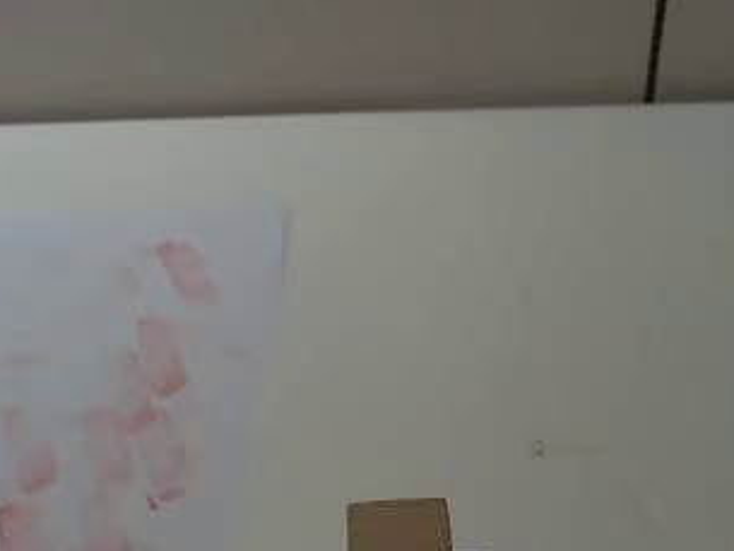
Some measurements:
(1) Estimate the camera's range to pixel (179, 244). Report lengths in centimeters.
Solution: 39.1 centimeters
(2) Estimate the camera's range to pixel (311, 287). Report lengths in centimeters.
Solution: 36.7 centimeters
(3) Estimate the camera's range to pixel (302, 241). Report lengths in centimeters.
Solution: 38.6 centimeters
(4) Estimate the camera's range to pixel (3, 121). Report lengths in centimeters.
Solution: 47.4 centimeters
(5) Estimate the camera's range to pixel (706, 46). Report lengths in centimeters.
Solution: 42.4 centimeters
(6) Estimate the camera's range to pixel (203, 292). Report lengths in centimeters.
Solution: 37.0 centimeters
